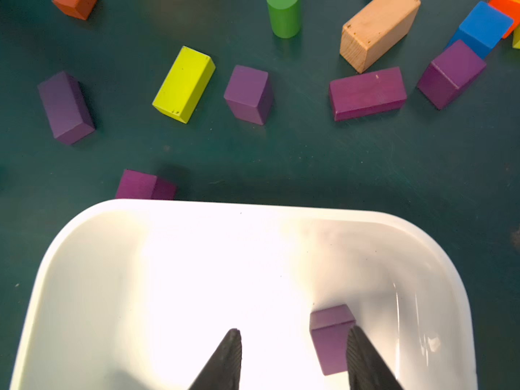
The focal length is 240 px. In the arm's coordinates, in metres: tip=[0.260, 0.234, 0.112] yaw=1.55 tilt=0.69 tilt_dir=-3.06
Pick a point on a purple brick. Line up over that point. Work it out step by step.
Purple brick: at (330, 340)
Where the gripper would land: (300, 307)
Offset right in the picture ≈ 0.021 m
Offset up in the picture ≈ -0.014 m
Picture right, in the arm's axes = (cos(yaw), sin(yaw)) = (cos(1.55), sin(1.55)) = (0.021, 1.000)
Picture up, in the arm's axes = (-sin(yaw), cos(yaw)) = (-1.000, 0.021)
Move = offset right * picture right + offset up * picture up = 0.021 * (0.021, 1.000) + (-0.014) * (-1.000, 0.021) = (0.014, 0.021) m
Goal = tip + move = (0.260, 0.234) + (0.014, 0.021) = (0.274, 0.255) m
Length of the move = sqrt(0.014^2 + 0.021^2) = 0.025 m
Lined up before the move (within 0.02 m)? 0.025 >= 0.02, so no
